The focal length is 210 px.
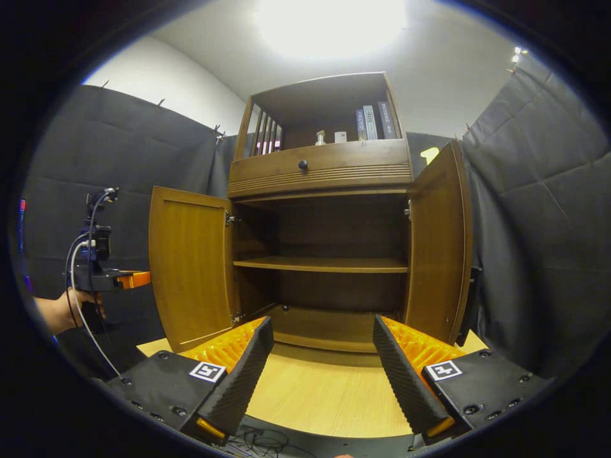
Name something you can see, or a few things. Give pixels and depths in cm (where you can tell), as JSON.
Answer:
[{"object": "dark knob", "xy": [302, 165], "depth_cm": 52.8}, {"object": "small bottle", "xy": [319, 137], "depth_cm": 78.4}, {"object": "light wood tabletop", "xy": [321, 394]}]

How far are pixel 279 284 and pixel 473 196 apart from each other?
127.3 cm

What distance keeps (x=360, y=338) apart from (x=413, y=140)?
4.636 feet

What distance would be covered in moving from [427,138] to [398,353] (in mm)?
1581

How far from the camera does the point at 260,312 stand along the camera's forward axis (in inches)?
30.68

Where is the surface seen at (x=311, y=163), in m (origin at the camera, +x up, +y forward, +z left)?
(0.207, 0.538, -0.014)

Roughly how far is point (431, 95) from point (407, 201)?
184.1 cm

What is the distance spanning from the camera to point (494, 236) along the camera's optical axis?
717 millimetres

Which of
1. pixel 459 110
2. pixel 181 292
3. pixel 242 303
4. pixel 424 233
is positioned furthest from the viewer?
pixel 459 110

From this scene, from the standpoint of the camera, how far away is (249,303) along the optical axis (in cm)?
71.3

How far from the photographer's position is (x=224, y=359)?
0.08 m

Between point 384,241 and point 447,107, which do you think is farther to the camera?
point 447,107

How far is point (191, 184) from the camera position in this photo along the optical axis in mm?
1105

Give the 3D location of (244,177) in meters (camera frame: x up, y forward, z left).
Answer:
(0.182, 0.606, 0.195)

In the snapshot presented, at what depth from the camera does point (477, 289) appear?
190 mm

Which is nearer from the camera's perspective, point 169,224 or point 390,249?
point 169,224

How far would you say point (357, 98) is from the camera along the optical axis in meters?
0.69

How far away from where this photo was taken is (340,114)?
2.746 feet
